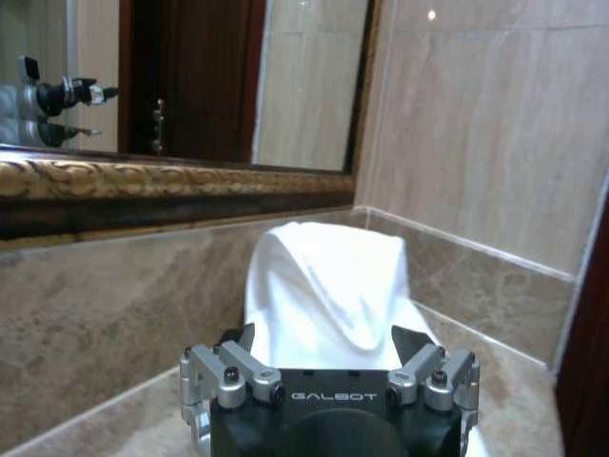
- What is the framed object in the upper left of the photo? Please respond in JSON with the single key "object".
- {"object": "mirror"}
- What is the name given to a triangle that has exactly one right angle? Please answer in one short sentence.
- It is called a right triangle.
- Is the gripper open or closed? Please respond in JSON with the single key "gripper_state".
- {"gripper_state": "open"}
- How much distance separates the camera from the spot at (484,290)? Measure in meters. Tell me briefly.
- Roughly 0.516m.
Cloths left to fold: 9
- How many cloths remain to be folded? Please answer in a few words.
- 9 cloths
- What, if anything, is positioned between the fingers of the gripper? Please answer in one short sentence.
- A white cloth is positioned between the fingers of the gripper.
- Depth to the towel at (329,290), please. Measure in meters. Answer in a sentence.
- It's 0.289m away.
- What distance is the spot at (92,407) from the camera at? Measure in meters. Tell me briefly.
- Somewhere near 0.224m.
